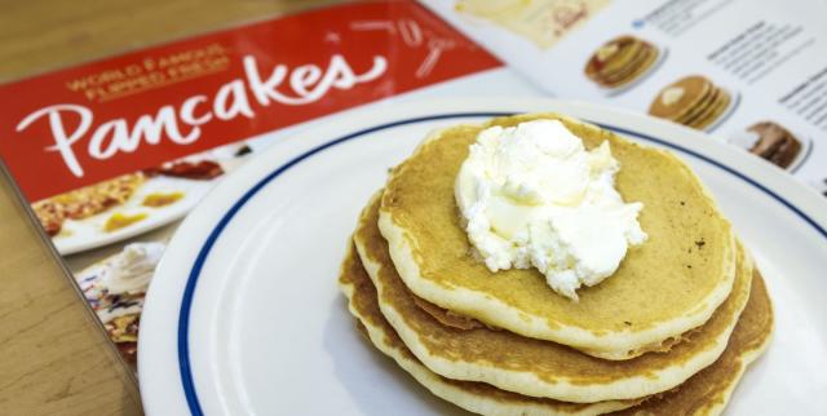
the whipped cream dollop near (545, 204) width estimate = 2.3 in.
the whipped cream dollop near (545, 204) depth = 15.2 in.
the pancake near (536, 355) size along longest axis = 4.4 in.
